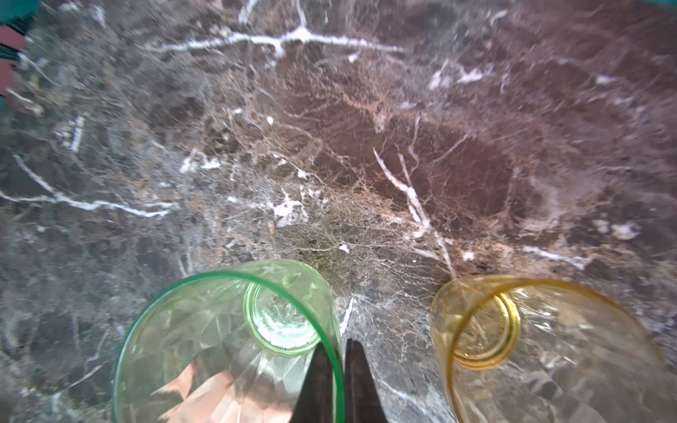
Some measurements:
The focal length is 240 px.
Checking: how far is the surface at (53, 158) from the surface at (91, 347)? roughly 206 mm
I want to know how far the surface at (276, 234) is from the camera. The surface at (276, 234) sits about 222 mm away.
Please report the distance between the lens and the surface at (91, 347). I'd say 245 mm.
Range to the surface at (53, 251)? The surface at (53, 251) sits about 264 mm away.
How far is it from the surface at (479, 152) over to the surface at (78, 160)? Close to 416 mm.
Range to the surface at (78, 160)? About 269 mm from the camera.
Which is farther away in this picture, the surface at (53, 158) or the surface at (479, 152)? The farther one is the surface at (53, 158).
